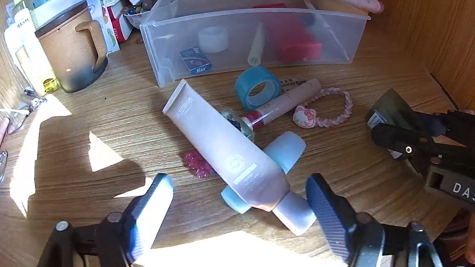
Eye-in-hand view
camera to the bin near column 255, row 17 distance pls Estimated at 0.178 m.
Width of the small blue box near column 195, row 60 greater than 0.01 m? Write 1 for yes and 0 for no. 1
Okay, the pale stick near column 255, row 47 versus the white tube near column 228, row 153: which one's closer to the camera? That's the white tube.
